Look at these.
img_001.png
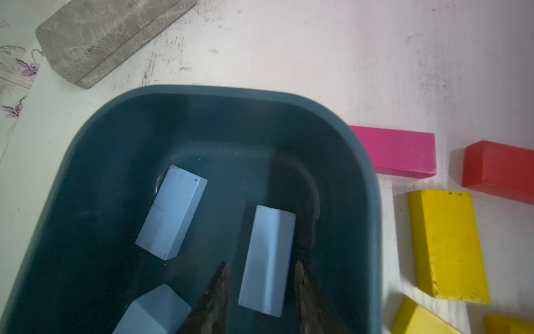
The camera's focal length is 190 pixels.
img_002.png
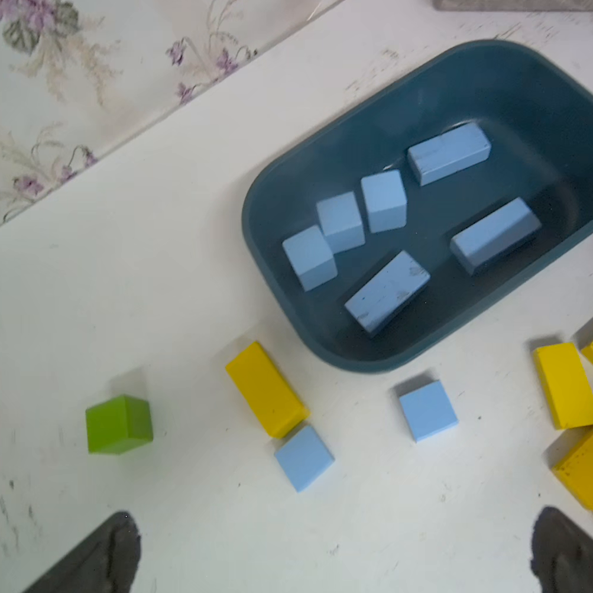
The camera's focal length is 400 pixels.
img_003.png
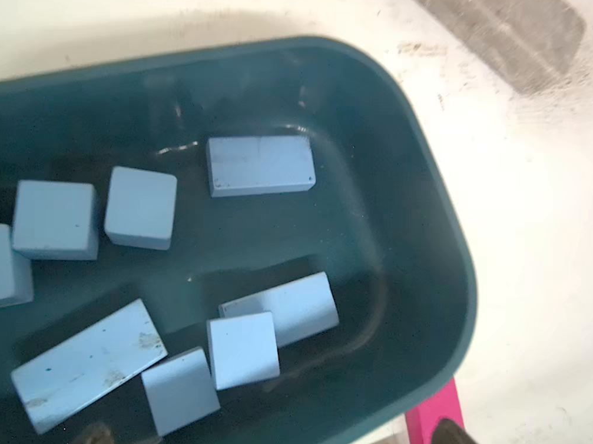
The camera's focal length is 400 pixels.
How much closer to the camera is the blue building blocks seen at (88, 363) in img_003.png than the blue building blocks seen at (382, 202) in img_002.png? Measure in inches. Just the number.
4.7

